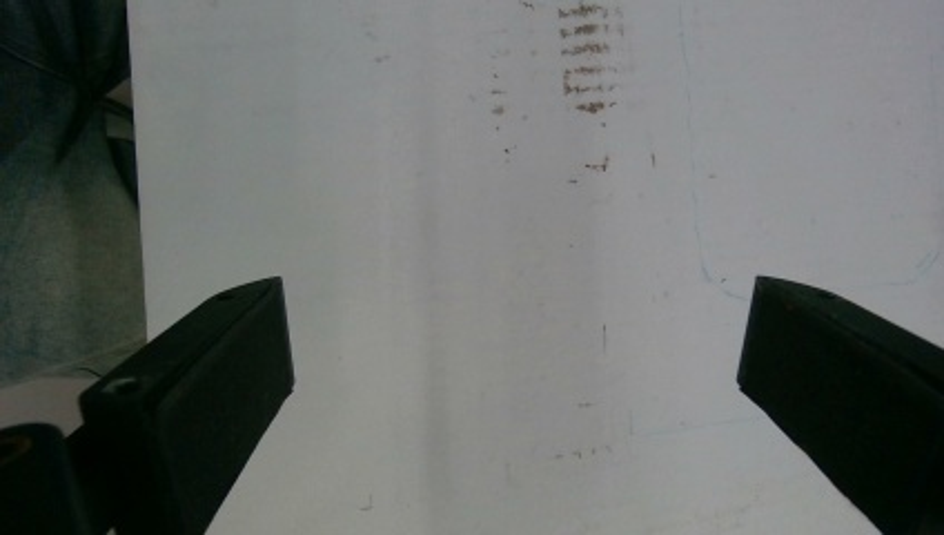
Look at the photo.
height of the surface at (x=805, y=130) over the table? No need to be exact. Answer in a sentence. Relative to the table, the height of the surface at (x=805, y=130) is 0 mm.
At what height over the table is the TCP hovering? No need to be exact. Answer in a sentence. The fingertips are 151 mm off the table.
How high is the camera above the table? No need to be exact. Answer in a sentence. The camera is 261 mm above the table.
